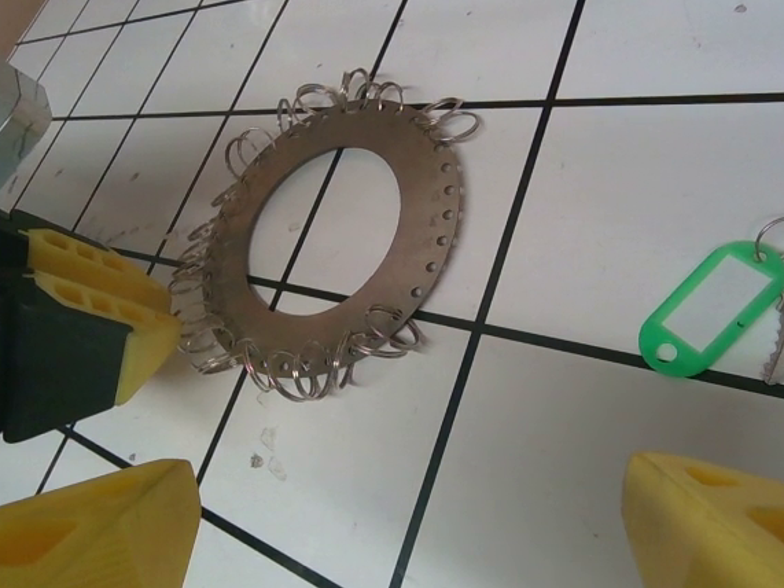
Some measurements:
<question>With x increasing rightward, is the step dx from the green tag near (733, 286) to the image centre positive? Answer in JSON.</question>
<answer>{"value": "no"}</answer>
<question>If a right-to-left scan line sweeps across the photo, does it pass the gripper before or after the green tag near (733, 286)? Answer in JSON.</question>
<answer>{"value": "after"}</answer>
